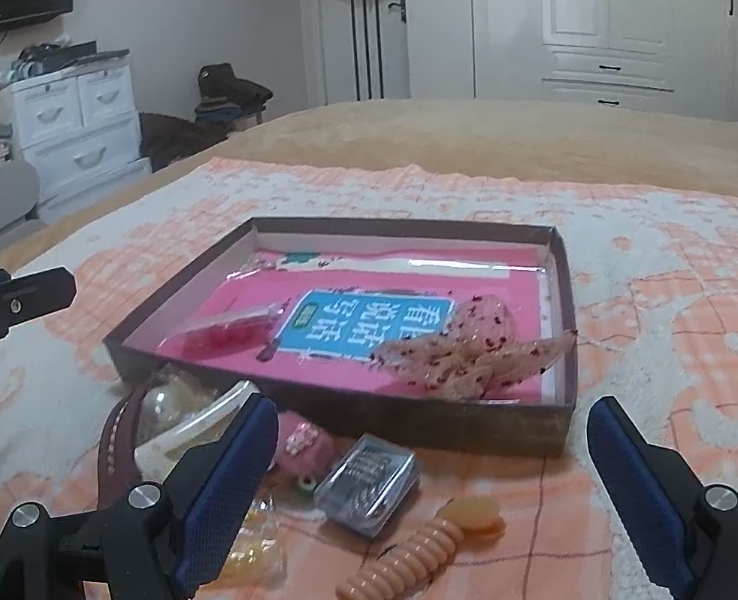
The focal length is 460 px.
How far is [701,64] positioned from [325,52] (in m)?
2.61

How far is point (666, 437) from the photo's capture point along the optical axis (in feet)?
0.66

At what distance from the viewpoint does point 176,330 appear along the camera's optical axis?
1.174 feet

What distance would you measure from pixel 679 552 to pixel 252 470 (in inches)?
3.47

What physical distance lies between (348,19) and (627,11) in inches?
76.91

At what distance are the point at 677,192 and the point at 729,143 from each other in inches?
27.28

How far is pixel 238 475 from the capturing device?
0.300ft

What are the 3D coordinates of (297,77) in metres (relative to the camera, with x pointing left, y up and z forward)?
(0.577, 1.662, 3.179)

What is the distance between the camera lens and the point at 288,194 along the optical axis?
2.065 ft

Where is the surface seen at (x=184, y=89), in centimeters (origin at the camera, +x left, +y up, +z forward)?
(103.2, 111.1, 217.4)

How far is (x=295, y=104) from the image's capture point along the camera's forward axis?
126.56 inches

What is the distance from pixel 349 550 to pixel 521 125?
1.11m

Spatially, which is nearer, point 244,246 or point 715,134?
point 244,246

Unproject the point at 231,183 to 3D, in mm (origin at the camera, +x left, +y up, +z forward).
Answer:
(232, 188, 726)

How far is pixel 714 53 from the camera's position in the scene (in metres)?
1.77

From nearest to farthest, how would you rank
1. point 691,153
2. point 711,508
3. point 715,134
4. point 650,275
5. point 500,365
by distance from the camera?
1. point 711,508
2. point 500,365
3. point 650,275
4. point 691,153
5. point 715,134

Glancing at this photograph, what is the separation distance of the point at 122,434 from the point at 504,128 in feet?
3.37

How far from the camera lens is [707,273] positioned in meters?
0.34

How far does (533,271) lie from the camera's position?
38.3cm

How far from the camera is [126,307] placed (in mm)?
398

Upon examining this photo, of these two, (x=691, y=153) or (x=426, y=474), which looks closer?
(x=426, y=474)

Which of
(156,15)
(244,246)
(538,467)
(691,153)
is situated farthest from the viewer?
(156,15)
